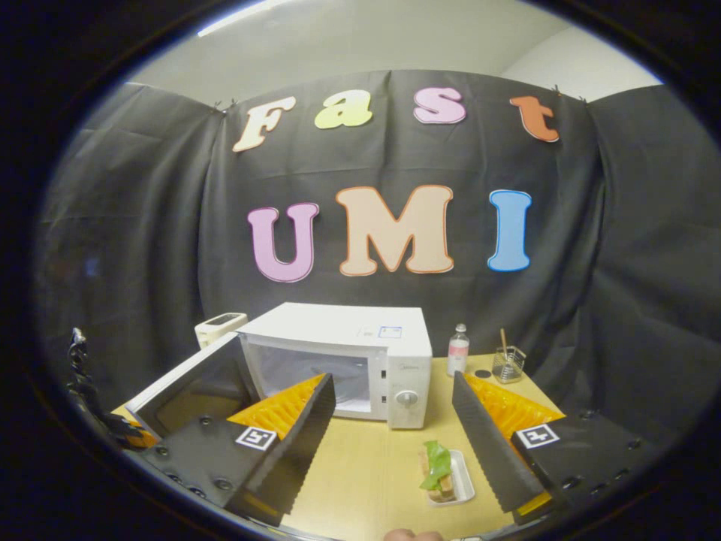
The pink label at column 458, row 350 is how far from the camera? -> The pink label at column 458, row 350 lies at roughly 65.2 cm from the camera.
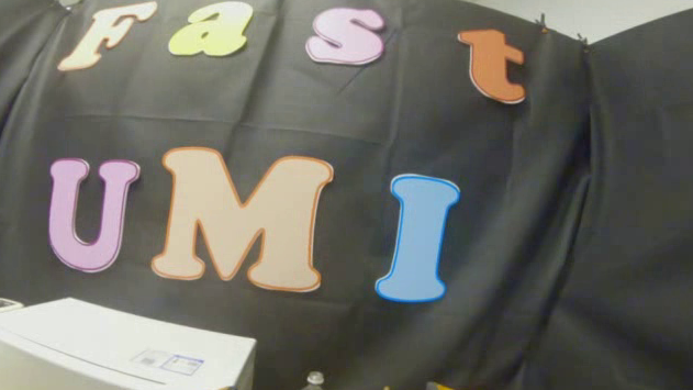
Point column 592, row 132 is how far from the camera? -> Point column 592, row 132 lies at roughly 83.1 cm from the camera.
